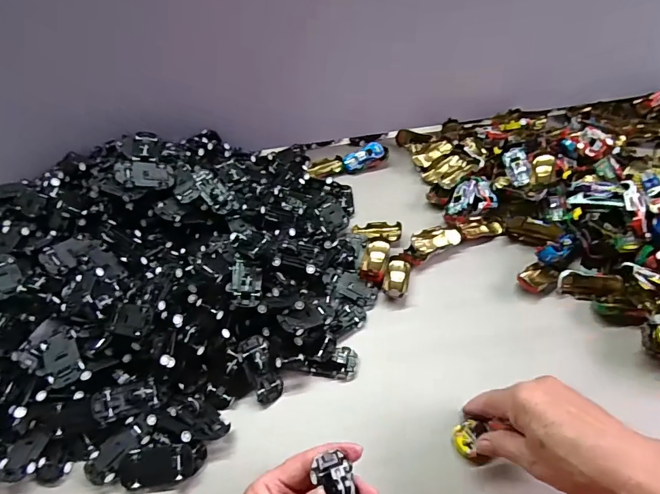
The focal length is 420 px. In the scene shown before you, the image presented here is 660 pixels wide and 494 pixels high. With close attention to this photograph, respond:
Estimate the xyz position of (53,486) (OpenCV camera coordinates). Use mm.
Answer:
(-247, 213, 373)

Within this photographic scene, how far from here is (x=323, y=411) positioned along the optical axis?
1.347 feet

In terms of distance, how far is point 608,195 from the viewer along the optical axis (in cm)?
46.2

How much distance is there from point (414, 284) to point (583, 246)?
19.8 centimetres

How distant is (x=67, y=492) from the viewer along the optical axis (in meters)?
0.369

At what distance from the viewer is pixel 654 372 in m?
0.397

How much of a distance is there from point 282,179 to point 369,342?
28.2cm

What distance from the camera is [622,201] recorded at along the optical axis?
17.78 inches

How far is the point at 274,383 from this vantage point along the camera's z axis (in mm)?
414

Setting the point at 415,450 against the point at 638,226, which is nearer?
the point at 415,450

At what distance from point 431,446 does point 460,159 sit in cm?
39.0

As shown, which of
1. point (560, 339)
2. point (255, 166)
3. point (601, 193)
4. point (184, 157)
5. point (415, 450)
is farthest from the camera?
point (255, 166)

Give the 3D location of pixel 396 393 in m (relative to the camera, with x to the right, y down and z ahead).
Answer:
(0.065, 0.143, 0.409)

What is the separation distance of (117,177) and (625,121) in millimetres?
710

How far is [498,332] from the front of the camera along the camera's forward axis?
1.425ft

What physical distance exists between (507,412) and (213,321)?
0.886ft

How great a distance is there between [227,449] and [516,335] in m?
0.306

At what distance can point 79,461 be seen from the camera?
0.385m

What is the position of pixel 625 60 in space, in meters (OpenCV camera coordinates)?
(0.744, -0.470, 1.055)

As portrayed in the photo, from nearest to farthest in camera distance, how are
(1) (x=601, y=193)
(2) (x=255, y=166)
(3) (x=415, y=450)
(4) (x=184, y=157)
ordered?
1. (3) (x=415, y=450)
2. (1) (x=601, y=193)
3. (4) (x=184, y=157)
4. (2) (x=255, y=166)

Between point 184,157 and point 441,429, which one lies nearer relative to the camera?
point 441,429

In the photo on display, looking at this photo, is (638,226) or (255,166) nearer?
(638,226)

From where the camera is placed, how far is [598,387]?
0.392m
